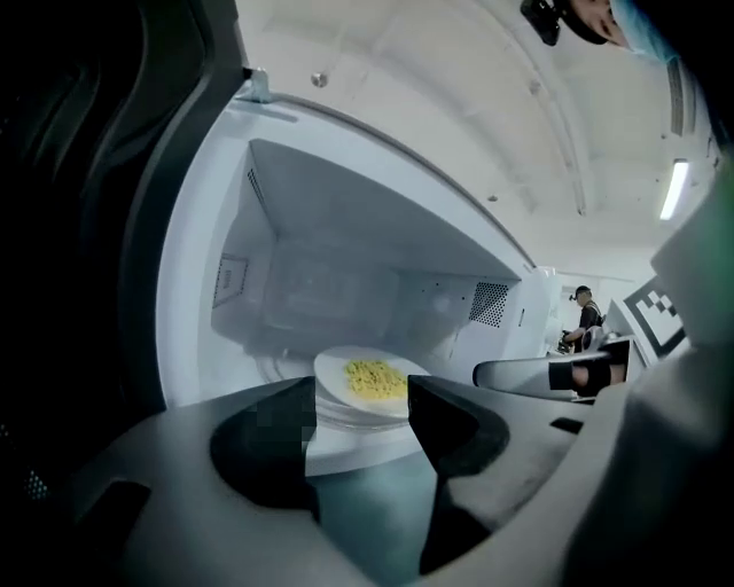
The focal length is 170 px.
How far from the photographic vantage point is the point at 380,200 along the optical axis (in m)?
0.103

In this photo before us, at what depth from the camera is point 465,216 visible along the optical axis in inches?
4.40

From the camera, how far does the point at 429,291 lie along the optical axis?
0.311 metres

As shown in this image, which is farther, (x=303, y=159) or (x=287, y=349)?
(x=287, y=349)

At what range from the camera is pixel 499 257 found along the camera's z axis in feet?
0.456

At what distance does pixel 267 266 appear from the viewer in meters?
0.284

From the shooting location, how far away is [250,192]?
8.7 cm

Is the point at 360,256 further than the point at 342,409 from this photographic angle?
Yes

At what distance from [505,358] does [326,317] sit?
1.052ft

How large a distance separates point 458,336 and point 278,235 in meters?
0.336

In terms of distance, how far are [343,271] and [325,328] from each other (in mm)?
129

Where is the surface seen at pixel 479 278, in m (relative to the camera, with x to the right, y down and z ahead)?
(0.165, -0.023, 0.224)

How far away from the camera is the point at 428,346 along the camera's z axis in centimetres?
28.8

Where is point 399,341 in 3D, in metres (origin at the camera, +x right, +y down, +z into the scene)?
(0.073, 0.102, 0.360)

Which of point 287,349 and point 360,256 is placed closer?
point 287,349

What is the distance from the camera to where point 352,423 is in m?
0.129

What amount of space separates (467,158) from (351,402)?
151.05 inches

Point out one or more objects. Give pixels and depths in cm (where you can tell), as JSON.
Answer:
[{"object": "plate", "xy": [334, 369], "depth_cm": 19.2}, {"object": "open door", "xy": [103, 228]}]
